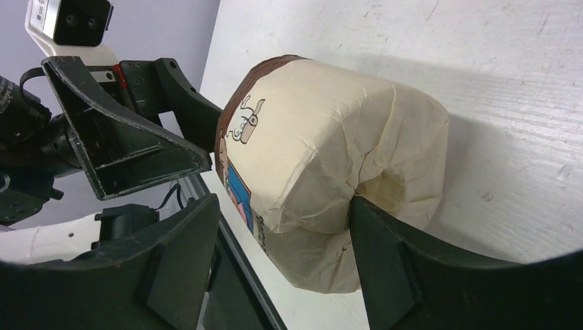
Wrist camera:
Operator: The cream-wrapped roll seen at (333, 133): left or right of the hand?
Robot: right
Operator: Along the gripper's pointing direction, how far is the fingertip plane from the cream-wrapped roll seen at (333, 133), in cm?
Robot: approx. 0.6 centimetres
